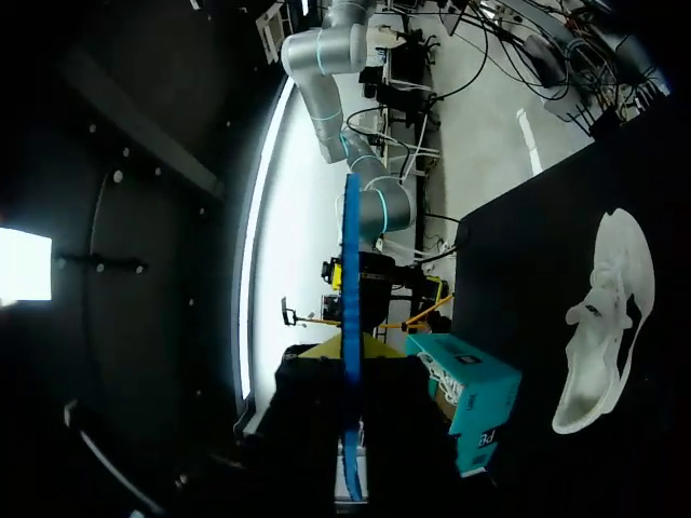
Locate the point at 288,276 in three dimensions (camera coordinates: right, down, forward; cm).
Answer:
(-89.1, 33.1, 318.3)

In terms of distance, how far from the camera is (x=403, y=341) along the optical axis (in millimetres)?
3097

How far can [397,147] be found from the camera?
3.237 meters

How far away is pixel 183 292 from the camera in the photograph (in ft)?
8.319

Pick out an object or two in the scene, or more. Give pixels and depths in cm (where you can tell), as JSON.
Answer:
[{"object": "teal shoebox", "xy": [475, 400], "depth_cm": 31.0}, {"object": "insole", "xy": [351, 271]}]

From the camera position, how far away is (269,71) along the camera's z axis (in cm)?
337.3

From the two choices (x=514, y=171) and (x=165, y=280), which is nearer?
(x=514, y=171)

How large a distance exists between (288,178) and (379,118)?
1.868m

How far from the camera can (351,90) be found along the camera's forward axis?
3.535 m

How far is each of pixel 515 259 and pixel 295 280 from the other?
9.899 ft

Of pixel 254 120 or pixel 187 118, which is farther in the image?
pixel 254 120

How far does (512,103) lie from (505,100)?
0.327 ft

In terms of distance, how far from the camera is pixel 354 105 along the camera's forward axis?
351.6 cm

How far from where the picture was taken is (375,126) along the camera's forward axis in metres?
3.326

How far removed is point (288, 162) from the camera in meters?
3.383

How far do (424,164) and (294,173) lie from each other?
2.074 metres

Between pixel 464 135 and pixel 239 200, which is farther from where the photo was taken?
pixel 239 200

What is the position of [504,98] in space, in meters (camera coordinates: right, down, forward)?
(1.241, -1.250, 1.187)
